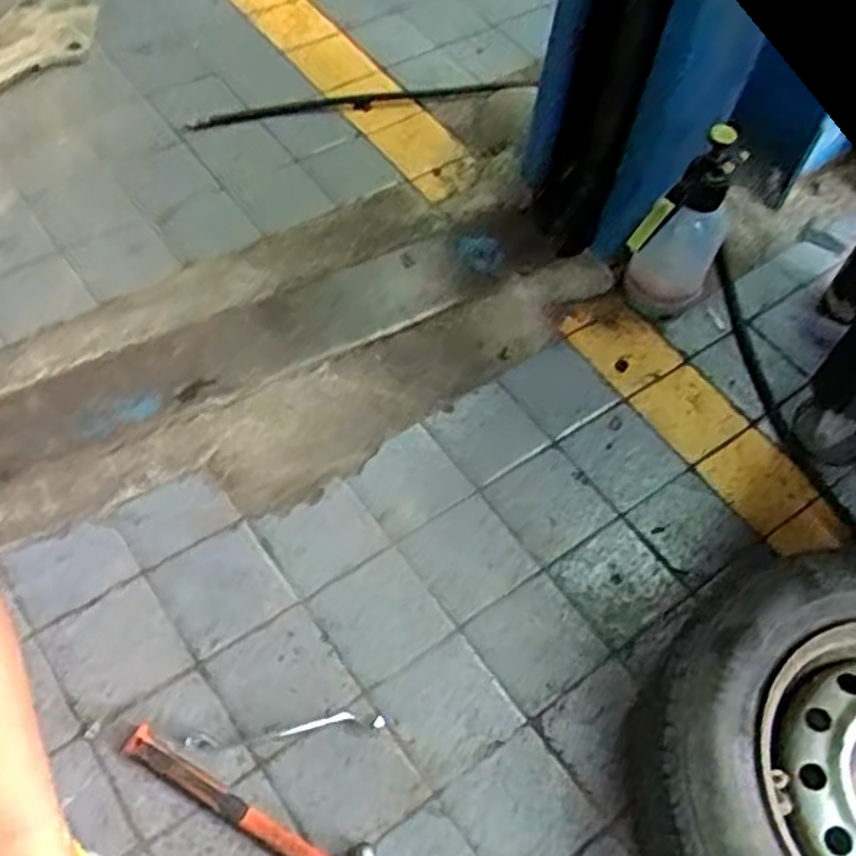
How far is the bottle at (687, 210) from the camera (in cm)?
142.1
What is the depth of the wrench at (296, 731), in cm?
110.0
